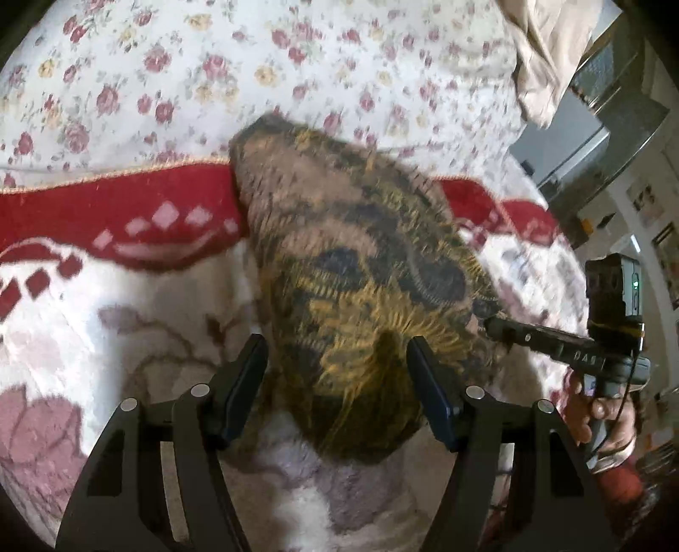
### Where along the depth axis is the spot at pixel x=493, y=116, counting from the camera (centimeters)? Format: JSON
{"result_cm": 45.0}

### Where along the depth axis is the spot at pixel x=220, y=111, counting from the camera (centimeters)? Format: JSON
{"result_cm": 20.0}

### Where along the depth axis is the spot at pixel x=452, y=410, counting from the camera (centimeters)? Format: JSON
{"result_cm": 6.7}

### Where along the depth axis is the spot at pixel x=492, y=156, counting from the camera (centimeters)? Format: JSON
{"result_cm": 53.4}

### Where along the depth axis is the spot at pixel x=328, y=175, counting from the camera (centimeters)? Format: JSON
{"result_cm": 18.5}

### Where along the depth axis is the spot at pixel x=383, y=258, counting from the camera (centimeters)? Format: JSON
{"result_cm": 15.6}

